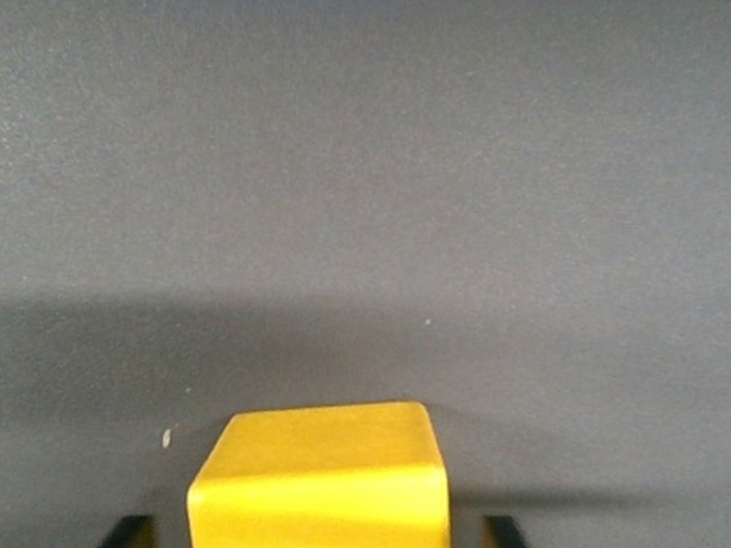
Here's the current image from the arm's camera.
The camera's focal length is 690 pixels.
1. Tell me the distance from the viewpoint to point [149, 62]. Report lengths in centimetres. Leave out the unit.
16.7
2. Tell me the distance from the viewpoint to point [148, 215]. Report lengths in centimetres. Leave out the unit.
17.0
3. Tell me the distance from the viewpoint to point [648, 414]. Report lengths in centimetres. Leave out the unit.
17.6
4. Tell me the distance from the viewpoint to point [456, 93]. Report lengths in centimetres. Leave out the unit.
16.9
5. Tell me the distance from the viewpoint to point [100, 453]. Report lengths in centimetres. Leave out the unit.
17.4
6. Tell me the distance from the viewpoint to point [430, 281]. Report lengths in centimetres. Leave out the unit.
17.2
